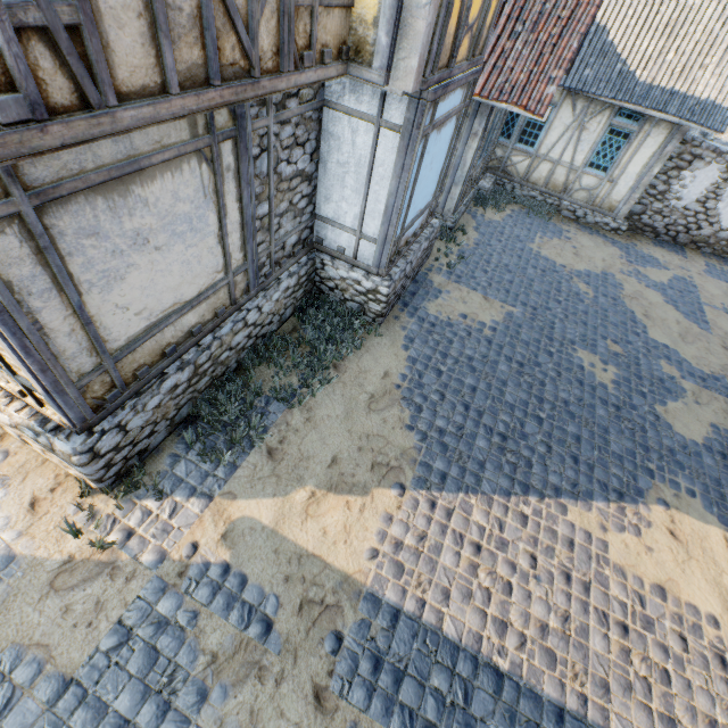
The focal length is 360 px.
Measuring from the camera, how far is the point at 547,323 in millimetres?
8688

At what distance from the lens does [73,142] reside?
2.22 meters

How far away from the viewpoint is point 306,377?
6332mm

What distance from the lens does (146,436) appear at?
4805 mm

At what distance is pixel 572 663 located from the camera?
433cm

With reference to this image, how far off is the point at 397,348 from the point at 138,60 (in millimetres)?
5589

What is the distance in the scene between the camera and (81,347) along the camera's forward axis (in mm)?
3609

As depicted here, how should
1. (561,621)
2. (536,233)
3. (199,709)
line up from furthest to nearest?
(536,233)
(561,621)
(199,709)

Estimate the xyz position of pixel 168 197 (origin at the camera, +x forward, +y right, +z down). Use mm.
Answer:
(3762, -2016, -1722)

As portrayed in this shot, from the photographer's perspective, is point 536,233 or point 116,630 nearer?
point 116,630

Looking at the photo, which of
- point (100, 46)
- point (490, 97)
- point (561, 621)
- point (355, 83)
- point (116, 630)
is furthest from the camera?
point (490, 97)

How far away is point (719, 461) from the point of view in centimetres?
680

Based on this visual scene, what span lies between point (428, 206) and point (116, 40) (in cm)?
651

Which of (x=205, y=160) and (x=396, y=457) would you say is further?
(x=396, y=457)

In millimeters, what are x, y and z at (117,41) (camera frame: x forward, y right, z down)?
(2238, -1514, -1983)

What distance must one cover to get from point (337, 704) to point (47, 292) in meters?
4.81

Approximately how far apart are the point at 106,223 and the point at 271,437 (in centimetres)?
341

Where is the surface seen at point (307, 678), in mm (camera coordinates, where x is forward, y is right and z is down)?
(3836, -593, 3314)

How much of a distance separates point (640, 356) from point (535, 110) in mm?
6007

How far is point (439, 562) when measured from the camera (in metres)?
4.80

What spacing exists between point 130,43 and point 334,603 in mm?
5380

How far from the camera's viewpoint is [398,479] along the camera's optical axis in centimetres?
546

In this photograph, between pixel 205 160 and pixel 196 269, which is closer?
pixel 205 160
